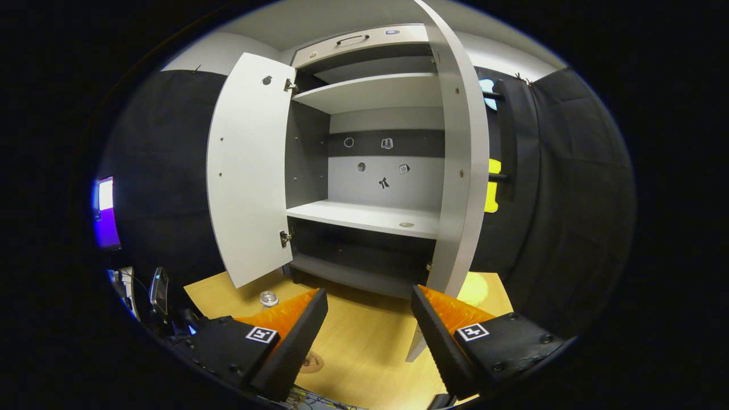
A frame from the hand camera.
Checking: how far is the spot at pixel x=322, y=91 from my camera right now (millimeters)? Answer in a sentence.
The camera is separated from the spot at pixel x=322, y=91 by 448mm.
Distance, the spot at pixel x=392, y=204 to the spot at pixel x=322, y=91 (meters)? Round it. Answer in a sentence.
The vector from the spot at pixel x=392, y=204 to the spot at pixel x=322, y=91 has a length of 0.50m.
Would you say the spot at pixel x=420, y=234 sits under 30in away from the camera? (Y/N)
Y
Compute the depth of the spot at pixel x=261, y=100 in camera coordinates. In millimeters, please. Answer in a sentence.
Looking through the camera, the spot at pixel x=261, y=100 is about 369mm away.
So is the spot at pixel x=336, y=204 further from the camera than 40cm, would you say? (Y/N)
Y
